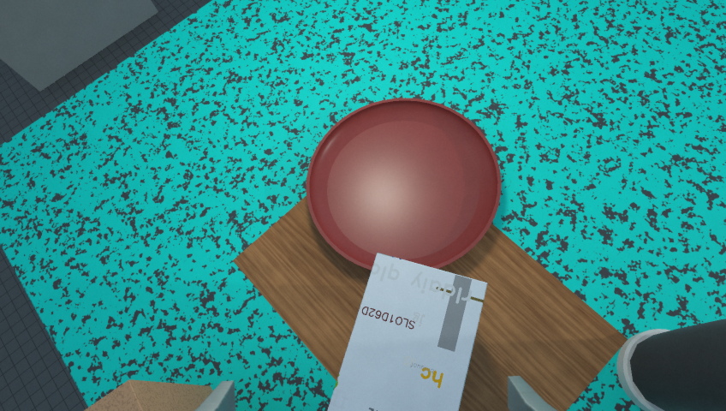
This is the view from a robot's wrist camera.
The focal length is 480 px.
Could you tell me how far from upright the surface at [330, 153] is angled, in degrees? 59°
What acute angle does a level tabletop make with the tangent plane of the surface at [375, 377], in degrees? 0°
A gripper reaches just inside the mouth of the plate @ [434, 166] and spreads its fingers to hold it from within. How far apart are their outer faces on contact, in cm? 24 cm
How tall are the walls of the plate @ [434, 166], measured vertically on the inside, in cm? 2 cm
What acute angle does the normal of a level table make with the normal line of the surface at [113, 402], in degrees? 0°
